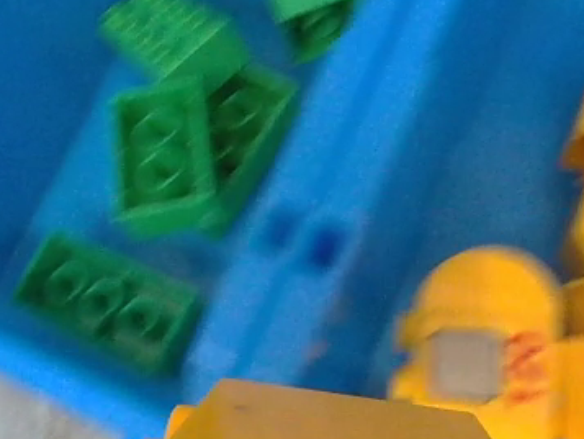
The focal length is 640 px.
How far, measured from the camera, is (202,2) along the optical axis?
290mm

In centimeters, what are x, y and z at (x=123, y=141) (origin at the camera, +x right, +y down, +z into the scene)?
(-5.9, -2.7, 22.6)

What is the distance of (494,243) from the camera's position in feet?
0.77

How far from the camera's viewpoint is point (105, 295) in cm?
23.7

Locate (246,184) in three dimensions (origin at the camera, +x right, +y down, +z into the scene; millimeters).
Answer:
(-17, -13, 241)

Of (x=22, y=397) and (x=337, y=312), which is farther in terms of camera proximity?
(x=22, y=397)

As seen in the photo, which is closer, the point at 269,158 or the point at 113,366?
the point at 113,366

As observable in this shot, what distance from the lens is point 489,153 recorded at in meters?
0.25

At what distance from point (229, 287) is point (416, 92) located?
2.31 inches

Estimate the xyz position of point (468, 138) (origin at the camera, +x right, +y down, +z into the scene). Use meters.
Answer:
(0.069, -0.031, 0.250)

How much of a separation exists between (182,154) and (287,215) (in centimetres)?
9.3

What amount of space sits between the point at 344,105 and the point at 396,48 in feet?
0.06

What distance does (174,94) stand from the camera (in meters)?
0.23

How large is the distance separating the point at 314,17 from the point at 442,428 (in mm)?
208

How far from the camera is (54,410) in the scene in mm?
246

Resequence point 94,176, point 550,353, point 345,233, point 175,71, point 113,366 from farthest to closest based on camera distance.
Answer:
1. point 94,176
2. point 175,71
3. point 113,366
4. point 550,353
5. point 345,233

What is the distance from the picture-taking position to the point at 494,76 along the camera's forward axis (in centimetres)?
25.7

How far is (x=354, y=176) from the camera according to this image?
13.8cm

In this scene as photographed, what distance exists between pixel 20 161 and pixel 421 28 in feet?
0.55

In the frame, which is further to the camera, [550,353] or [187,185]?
[187,185]

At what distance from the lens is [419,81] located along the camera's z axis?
0.469ft

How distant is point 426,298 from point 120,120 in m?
0.12

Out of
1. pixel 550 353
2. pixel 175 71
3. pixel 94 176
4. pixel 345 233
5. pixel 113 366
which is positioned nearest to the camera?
pixel 345 233
